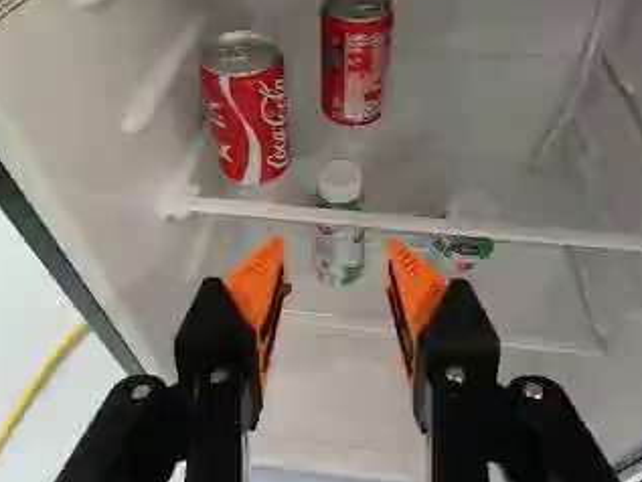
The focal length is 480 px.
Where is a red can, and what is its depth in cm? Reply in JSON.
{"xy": [242, 69], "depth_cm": 31.7}
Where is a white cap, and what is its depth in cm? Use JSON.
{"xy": [341, 177], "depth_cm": 42.3}
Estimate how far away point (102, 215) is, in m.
0.29
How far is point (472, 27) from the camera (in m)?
0.52
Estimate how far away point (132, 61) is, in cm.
30.6
